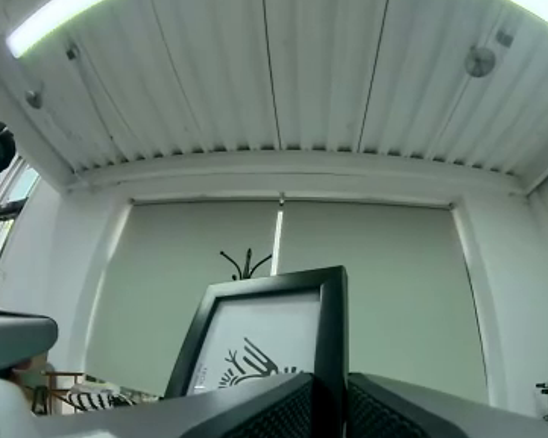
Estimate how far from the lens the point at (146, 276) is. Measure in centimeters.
204.6 cm
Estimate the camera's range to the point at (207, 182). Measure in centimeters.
234.6 cm
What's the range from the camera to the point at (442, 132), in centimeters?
163.4 cm
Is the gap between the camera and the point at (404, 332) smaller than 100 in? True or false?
True
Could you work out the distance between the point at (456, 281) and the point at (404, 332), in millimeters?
686 mm
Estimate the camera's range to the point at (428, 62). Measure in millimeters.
1240 mm
